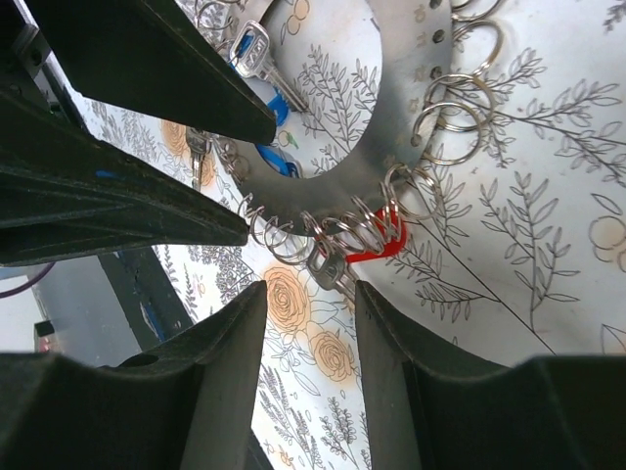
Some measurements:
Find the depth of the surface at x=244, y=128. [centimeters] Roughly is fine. roughly 14 centimeters
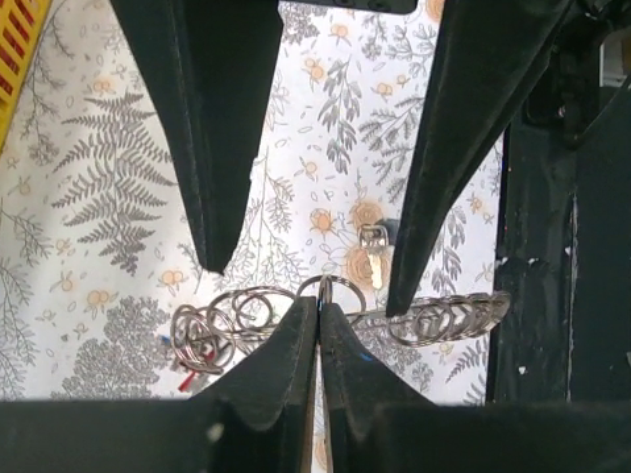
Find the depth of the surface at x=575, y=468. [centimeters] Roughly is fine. roughly 3 centimeters
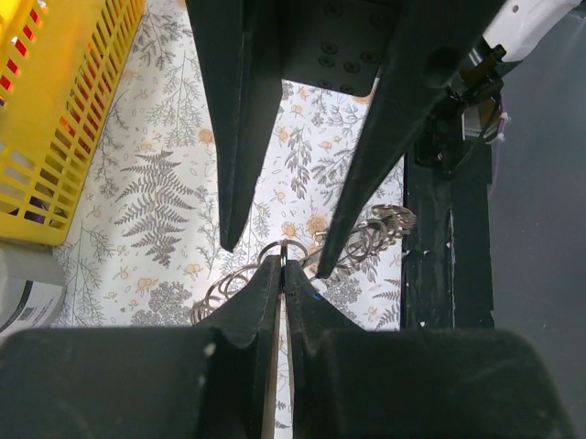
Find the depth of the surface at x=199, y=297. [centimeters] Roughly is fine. roughly 44 centimeters
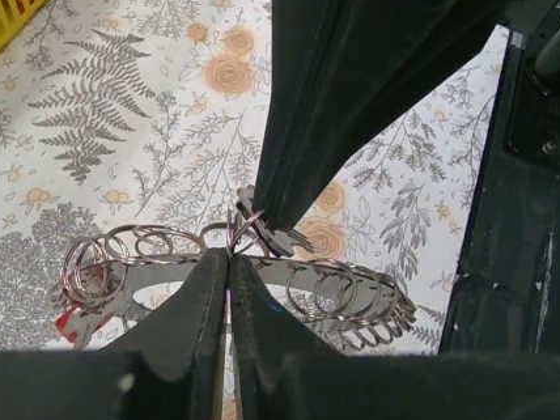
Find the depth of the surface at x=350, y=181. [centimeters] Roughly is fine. roughly 43 centimeters
